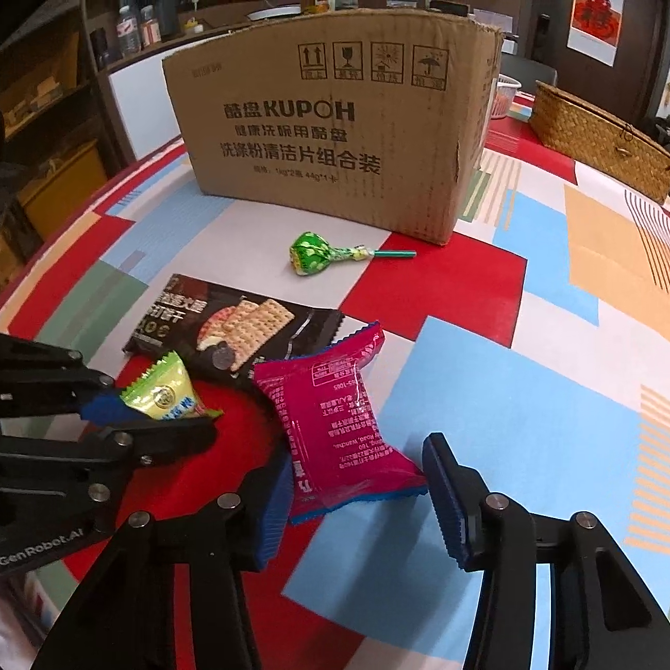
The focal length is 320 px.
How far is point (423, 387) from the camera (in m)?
0.15
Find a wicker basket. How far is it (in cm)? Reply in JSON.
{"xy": [568, 124], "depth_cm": 29.0}
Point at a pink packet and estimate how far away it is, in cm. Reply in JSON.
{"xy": [341, 459], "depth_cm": 10.2}
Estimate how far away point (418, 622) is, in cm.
9.4
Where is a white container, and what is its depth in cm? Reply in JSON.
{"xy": [499, 107], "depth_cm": 37.0}
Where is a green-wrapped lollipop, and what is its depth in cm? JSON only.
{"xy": [310, 252], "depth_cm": 17.1}
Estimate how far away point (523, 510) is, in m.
0.07
